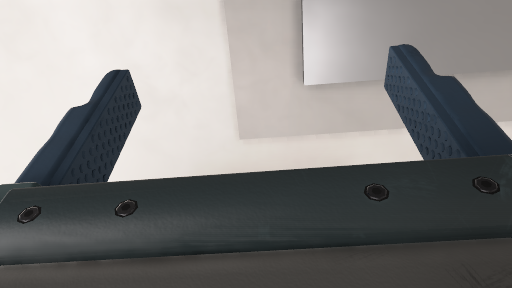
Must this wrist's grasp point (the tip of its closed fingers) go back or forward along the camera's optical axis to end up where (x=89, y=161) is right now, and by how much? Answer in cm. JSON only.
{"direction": "back", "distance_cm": 4.3}

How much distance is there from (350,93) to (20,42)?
32.9 centimetres

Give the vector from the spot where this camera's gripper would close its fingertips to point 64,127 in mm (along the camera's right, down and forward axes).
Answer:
(-67, 24, -37)

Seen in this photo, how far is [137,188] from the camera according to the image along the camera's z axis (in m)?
0.079

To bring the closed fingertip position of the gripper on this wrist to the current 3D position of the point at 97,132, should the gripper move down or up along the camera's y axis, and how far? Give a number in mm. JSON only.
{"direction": "down", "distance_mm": 25}

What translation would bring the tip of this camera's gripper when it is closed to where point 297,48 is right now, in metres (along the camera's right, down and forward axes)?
(0.039, -0.062, 0.188)

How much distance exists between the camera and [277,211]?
70mm

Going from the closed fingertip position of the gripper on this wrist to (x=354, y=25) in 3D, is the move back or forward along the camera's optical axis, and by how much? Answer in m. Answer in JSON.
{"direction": "forward", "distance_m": 0.167}

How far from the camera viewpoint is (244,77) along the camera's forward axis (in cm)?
36.3

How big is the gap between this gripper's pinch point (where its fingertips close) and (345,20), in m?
0.201

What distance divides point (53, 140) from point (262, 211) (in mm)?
85

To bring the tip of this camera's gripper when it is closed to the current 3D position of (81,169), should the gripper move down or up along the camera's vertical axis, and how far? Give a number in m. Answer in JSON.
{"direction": "down", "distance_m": 0.037}

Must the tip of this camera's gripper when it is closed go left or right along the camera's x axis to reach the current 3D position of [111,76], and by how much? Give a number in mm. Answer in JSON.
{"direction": "left", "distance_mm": 62}

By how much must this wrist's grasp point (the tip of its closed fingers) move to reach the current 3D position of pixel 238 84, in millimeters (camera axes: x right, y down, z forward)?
(-19, -31, 205)

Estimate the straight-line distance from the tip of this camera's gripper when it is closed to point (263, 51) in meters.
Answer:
0.199

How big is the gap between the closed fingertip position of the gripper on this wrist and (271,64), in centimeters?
20.2

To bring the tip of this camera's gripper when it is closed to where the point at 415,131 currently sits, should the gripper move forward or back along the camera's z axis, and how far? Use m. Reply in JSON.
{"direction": "back", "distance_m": 0.032}

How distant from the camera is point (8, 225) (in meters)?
0.074

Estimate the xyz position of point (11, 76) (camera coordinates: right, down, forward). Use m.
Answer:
(-0.249, -0.069, 0.370)

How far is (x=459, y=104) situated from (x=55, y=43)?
36.4cm
